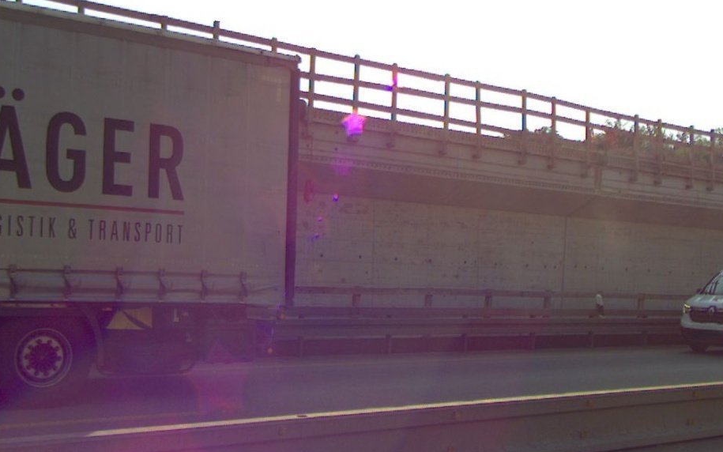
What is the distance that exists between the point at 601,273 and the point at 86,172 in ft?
64.0

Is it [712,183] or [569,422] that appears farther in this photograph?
[712,183]

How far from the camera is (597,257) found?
2440 centimetres

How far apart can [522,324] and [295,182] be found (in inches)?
353

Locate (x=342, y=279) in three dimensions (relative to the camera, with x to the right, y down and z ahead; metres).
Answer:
(-0.49, 1.25, 18.90)

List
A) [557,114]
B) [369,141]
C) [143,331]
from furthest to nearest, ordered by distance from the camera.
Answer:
[557,114] → [369,141] → [143,331]

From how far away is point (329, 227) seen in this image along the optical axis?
18.7m

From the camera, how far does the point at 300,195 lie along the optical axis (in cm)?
950

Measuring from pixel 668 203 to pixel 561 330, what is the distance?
326 inches

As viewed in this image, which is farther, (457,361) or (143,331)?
(457,361)

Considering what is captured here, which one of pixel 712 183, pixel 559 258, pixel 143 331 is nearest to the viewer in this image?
pixel 143 331

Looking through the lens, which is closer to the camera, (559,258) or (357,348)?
(357,348)

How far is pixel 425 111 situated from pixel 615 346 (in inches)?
266

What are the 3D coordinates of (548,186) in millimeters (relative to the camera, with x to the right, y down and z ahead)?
(5074, -1035, 21895)

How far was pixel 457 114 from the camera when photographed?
19.8 m

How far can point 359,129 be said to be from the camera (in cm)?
1810

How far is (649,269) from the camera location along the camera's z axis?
25.9 metres

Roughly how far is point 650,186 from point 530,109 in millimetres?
5544

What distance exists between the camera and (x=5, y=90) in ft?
25.0

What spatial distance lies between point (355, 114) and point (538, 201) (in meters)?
7.16

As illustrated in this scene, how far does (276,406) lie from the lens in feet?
26.5

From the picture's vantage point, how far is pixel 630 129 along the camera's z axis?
930 inches

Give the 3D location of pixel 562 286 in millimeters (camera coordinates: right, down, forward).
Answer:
(5346, 1573, 21344)
